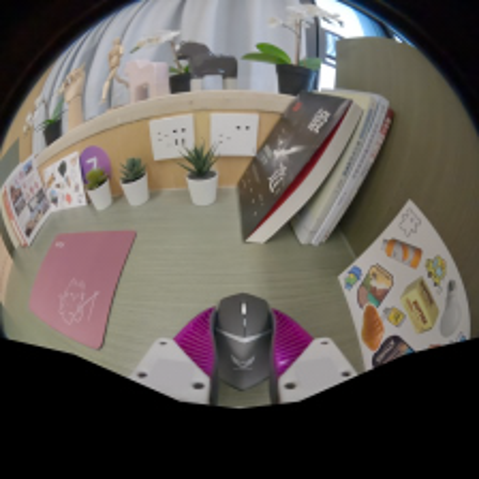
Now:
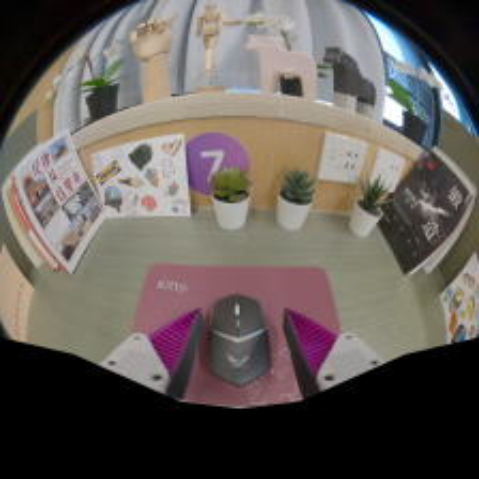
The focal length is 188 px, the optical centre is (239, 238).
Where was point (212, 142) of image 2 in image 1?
[90, 152]
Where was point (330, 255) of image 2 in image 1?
[151, 222]
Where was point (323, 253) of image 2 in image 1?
[146, 220]
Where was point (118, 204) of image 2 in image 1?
[56, 201]
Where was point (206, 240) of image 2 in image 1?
[84, 218]
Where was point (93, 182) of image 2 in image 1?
[45, 188]
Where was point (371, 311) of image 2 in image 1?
[159, 270]
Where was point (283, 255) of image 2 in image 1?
[116, 223]
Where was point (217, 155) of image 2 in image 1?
[93, 160]
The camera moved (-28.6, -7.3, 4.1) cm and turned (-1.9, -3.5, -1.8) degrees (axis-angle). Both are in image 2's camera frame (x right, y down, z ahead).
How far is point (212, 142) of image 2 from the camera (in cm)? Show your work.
In image 1: (90, 152)
Lens distortion: too large to triangulate
Depth by eye ≈ 26.5 cm
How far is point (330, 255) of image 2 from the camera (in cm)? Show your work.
In image 1: (151, 222)
Lens distortion: too large to triangulate
Depth by eye ≈ 27.8 cm
